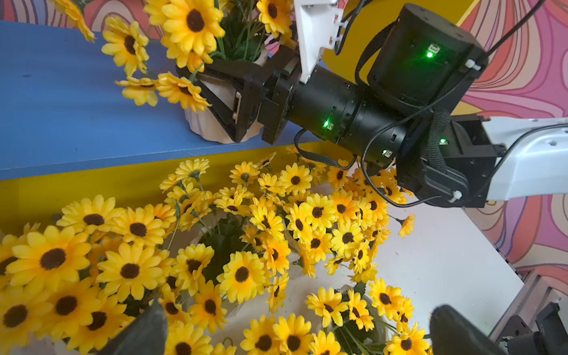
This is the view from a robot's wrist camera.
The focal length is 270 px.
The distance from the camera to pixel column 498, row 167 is 0.218 meters.
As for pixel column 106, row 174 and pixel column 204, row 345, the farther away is pixel column 106, row 174.
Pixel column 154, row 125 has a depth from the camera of 0.292 meters.
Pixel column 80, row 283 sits 0.198 meters from the camera.
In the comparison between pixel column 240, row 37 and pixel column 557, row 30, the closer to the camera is pixel column 240, row 37.
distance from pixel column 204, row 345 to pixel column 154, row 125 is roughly 0.205 meters
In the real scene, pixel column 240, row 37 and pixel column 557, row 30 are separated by 0.730 meters, point to point.
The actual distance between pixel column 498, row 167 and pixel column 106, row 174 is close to 0.355 meters.
